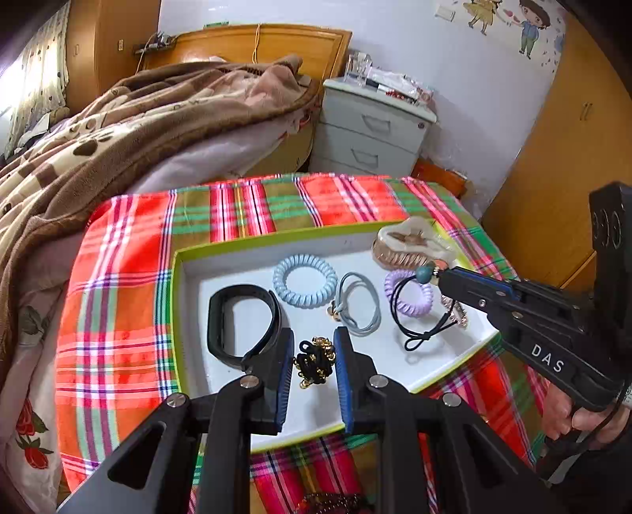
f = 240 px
From this vantage point, how far off is the point at (169, 127)?
(A) 36 cm
(B) 57 cm
(C) 89 cm
=> (A) 36 cm
Along the viewing direction, how far away is the point at (382, 261)?
(A) 14 cm
(B) 23 cm
=> (B) 23 cm
Please report the distance between the lens and the point at (424, 412).
(A) 7 cm
(B) 12 cm
(C) 22 cm
(D) 4 cm
=> (A) 7 cm
Estimate the camera's range to the point at (237, 290).
(A) 18 cm
(B) 39 cm
=> (A) 18 cm
How far from the camera would you say the point at (425, 213) is?
(A) 19 cm
(B) 32 cm
=> (B) 32 cm
